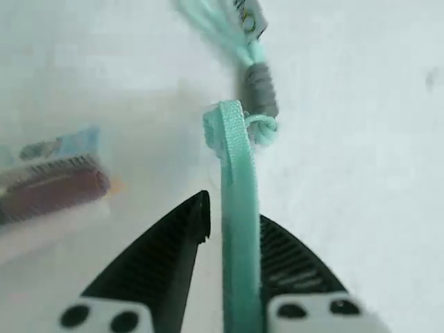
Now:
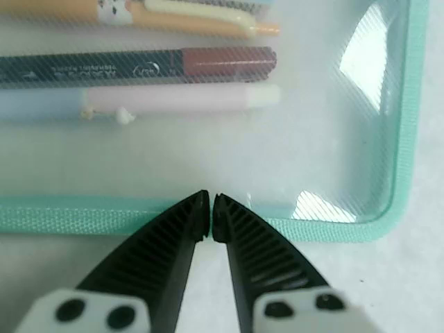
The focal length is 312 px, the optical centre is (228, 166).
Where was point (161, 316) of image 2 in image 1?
on the gripper
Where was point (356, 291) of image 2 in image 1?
out of view
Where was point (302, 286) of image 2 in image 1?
on the gripper
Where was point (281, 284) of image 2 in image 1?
on the gripper
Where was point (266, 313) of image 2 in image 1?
on the gripper
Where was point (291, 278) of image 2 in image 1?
on the gripper
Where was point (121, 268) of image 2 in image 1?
on the gripper
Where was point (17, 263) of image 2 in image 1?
out of view
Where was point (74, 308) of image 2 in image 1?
on the gripper
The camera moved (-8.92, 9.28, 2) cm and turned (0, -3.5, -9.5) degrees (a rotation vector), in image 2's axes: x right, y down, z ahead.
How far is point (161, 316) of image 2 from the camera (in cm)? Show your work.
In image 1: it moves with the camera, so can't triangulate
Estimated depth ≈ 8.1 cm
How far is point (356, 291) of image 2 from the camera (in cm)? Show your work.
In image 1: out of view, so can't triangulate
Estimated depth ≈ 17.0 cm
